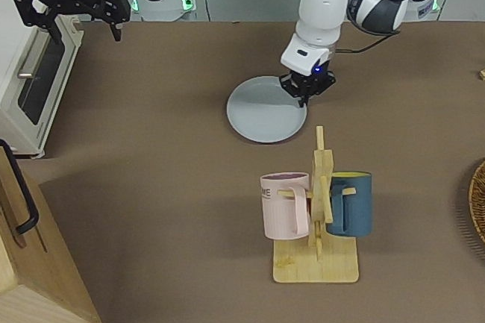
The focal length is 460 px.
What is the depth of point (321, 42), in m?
0.88
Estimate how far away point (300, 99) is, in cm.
106.1
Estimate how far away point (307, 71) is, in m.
0.88
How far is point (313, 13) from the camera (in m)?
0.83
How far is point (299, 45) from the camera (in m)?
0.90
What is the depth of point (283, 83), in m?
1.00
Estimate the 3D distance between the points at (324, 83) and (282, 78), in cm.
9.8
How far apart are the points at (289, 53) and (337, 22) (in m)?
0.11
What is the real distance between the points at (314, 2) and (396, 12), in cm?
16.2
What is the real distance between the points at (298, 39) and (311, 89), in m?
0.16
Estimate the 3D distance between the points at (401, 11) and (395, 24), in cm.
2.8
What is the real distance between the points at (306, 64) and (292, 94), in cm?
16.1
